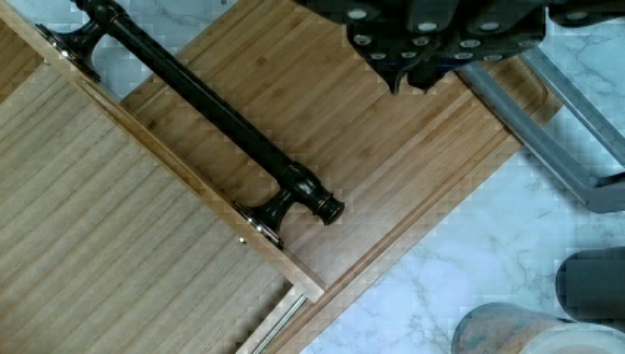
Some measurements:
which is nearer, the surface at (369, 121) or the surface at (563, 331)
The surface at (563, 331)
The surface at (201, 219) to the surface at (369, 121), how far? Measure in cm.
18.6 cm
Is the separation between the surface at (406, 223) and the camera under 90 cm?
Yes
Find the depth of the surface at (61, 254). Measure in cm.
42.1 cm
